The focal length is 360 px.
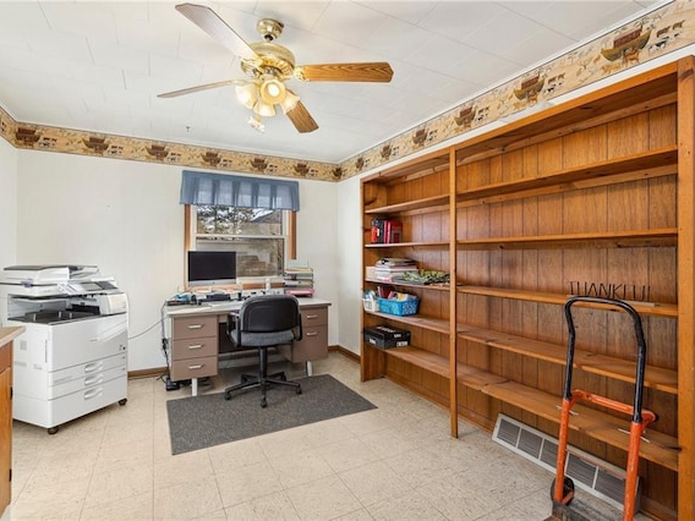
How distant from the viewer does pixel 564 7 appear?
1875mm

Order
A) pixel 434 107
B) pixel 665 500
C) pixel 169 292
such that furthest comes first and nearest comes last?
pixel 169 292 → pixel 434 107 → pixel 665 500

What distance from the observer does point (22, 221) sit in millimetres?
3298

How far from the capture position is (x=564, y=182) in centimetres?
223

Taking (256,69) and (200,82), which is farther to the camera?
(200,82)

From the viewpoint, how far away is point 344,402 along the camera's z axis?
317 centimetres

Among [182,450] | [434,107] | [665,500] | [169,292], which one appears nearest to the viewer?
[665,500]

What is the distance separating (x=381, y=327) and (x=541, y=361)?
5.18 feet

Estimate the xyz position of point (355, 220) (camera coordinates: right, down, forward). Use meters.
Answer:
(0.09, -0.49, 4.46)

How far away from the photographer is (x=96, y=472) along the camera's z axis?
2116mm

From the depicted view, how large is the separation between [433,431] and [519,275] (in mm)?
1304

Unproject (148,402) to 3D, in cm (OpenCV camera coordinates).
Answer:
(-176, 126, 313)

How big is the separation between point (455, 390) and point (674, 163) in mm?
1816

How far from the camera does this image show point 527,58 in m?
2.34

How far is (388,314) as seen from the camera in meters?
3.42

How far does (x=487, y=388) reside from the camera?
2.44 metres

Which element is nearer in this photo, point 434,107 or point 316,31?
point 316,31

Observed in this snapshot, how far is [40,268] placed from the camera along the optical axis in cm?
257

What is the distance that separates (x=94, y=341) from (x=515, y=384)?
3.14 metres

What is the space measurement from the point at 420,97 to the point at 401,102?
163 mm

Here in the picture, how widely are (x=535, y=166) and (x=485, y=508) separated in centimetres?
209

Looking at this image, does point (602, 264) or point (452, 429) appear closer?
point (602, 264)

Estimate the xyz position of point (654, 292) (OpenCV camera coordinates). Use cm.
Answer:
(159, 17, 190)
